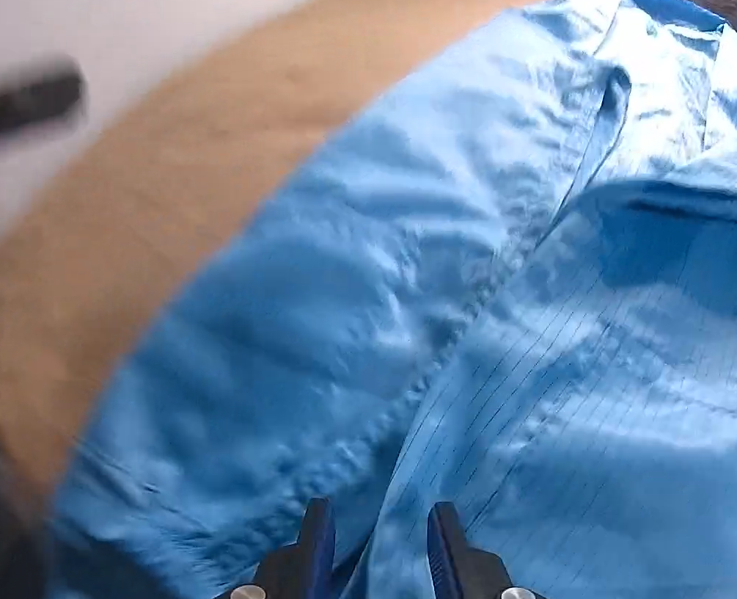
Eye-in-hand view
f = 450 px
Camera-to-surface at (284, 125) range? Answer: 28.4 cm
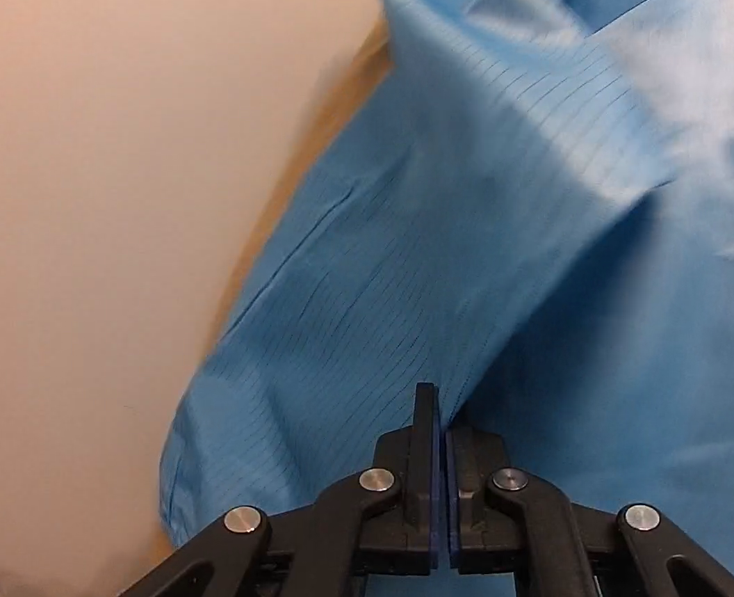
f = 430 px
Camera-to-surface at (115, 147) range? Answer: 21.2 cm
